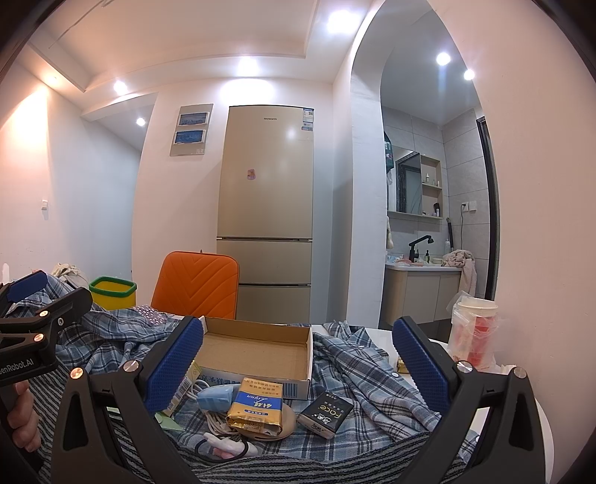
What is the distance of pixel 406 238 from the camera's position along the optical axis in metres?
1.836

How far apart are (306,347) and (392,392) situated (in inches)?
8.58

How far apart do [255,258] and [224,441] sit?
1.060m

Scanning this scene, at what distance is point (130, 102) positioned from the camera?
5.113 ft

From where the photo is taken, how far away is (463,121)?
59.03 inches

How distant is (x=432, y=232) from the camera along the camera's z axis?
1863mm

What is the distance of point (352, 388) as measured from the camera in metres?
0.292

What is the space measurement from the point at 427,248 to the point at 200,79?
2652 millimetres

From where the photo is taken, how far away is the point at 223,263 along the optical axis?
0.670 metres

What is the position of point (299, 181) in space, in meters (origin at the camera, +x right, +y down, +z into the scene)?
(0.011, -0.379, 1.214)

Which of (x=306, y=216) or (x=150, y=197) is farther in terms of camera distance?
(x=150, y=197)

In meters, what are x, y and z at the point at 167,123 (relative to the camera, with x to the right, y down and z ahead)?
(-1.161, -1.133, 1.557)

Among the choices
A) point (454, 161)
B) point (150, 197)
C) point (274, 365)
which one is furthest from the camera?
point (454, 161)

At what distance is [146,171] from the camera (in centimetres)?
156.0

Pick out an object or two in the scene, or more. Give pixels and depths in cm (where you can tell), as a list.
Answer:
- black pack [326, 413]: 21.8 cm
- blue tissue pack [218, 397]: 20.6 cm
- gold packet [257, 410]: 19.9 cm
- bagged cup [473, 331]: 29.0 cm
- hair tie [224, 449]

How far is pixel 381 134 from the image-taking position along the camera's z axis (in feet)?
4.358

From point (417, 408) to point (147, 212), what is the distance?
2023 mm

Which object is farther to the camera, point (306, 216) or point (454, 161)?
point (454, 161)
